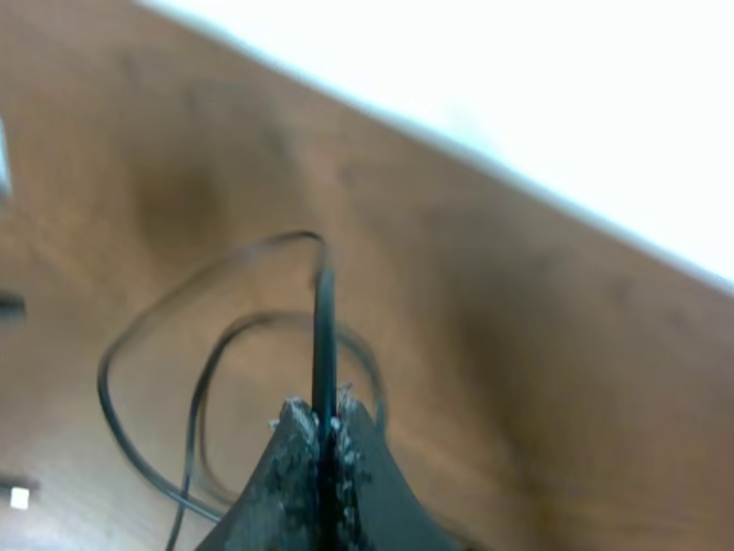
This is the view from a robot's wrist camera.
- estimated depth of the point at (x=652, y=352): 55.5 centimeters
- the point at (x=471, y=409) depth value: 48.5 centimeters
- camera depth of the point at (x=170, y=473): 40.2 centimeters
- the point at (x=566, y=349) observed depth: 53.3 centimeters
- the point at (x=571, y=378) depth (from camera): 52.2 centimeters
